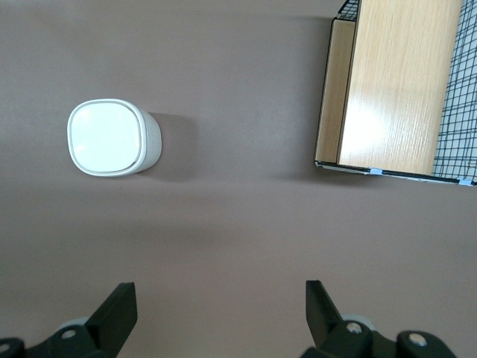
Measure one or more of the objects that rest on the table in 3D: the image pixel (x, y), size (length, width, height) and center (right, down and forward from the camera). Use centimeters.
white plastic container: [107, 137], [13.3, 12.8, 13.2], [-22.0, -7.6, 55.0] cm

